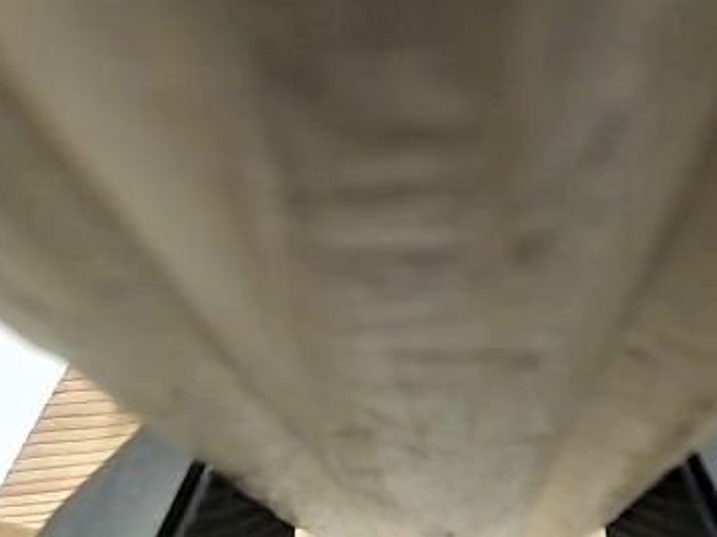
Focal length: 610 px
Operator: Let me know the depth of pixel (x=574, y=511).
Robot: 2.8 inches
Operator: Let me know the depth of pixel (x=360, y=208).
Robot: 1.6 inches
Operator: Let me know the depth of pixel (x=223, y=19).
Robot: 1.3 inches
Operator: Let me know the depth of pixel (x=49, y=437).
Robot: 9.2 inches
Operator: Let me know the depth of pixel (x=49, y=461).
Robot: 8.9 inches
